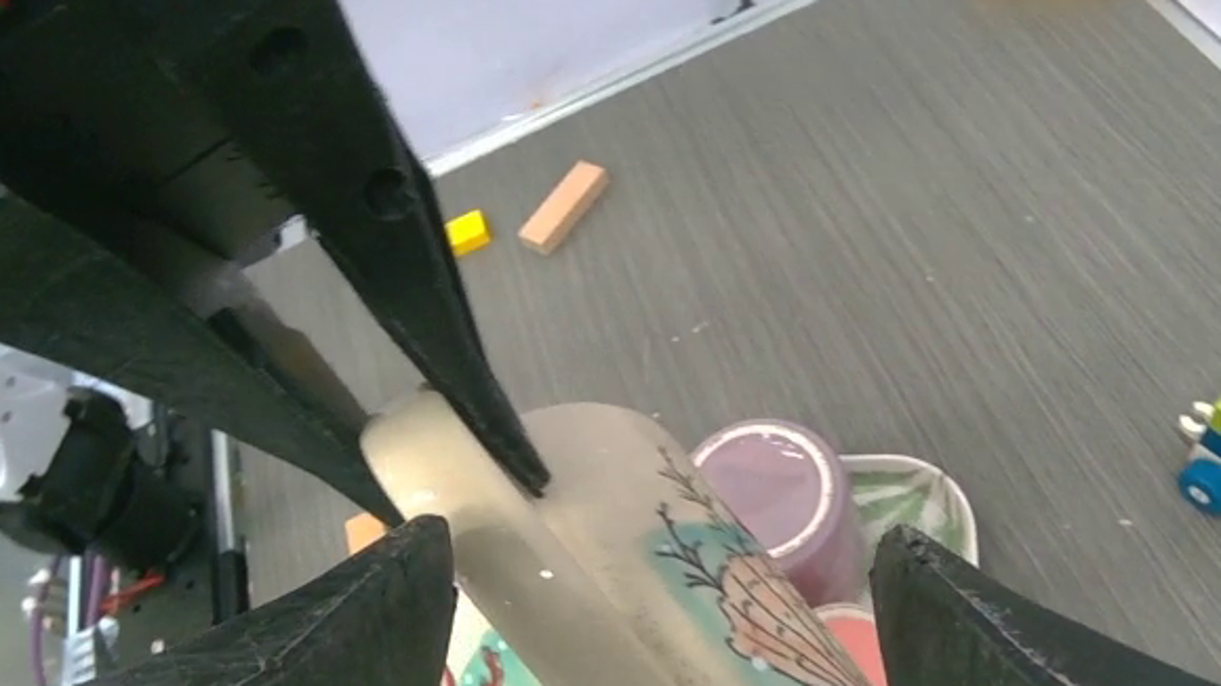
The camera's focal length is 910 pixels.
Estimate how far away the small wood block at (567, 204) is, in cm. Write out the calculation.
Real span ~ 7.7 cm
Opposite edges: (532, 246), (598, 167)
Span in the image = sqrt((598 - 532)**2 + (246 - 167)**2) = 103 px
Distance from the camera = focal length * real span / span in the image = 910 * 7.7 / 103 = 68.0 cm
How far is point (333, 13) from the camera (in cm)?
11.5
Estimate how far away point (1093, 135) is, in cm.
57.4
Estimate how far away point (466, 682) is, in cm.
19.6
